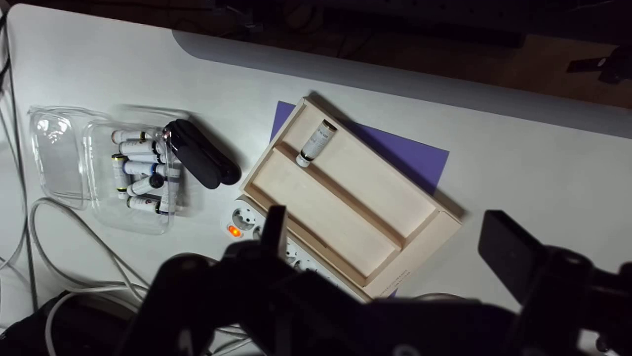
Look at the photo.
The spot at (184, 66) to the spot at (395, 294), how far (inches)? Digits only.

19

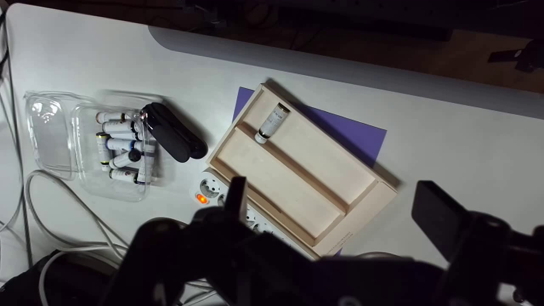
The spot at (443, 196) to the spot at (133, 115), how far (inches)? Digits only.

22

